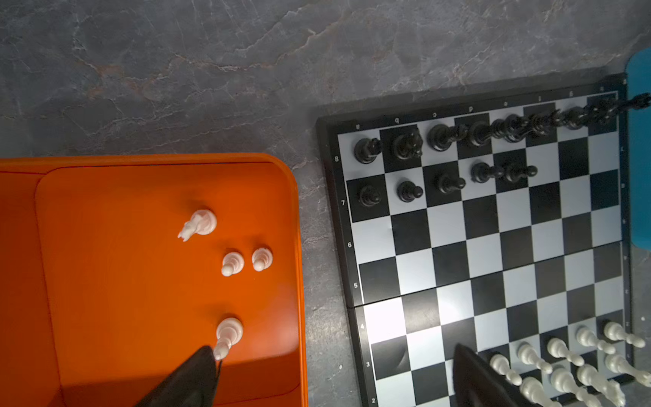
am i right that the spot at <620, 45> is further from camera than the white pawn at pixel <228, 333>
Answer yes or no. Yes
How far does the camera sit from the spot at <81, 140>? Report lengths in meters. Roughly 0.192 m
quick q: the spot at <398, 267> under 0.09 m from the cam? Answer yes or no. No
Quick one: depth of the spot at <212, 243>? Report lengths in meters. Roughly 0.201 m
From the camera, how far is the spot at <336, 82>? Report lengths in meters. Roughly 0.208 m
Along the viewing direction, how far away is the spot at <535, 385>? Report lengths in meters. Roughly 0.216 m
